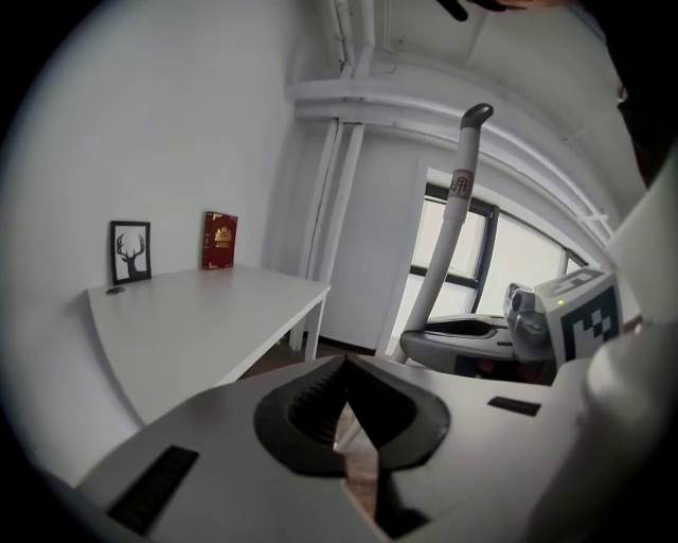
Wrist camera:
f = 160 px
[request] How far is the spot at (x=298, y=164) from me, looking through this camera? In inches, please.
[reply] 49.3 in
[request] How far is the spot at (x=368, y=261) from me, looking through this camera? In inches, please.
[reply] 52.8 in
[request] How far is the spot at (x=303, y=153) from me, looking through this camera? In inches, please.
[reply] 48.9 in
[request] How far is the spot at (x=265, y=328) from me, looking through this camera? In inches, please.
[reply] 13.6 in
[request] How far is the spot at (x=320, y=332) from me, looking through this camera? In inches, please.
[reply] 59.8 in
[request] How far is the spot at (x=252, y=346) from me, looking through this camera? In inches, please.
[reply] 10.8 in
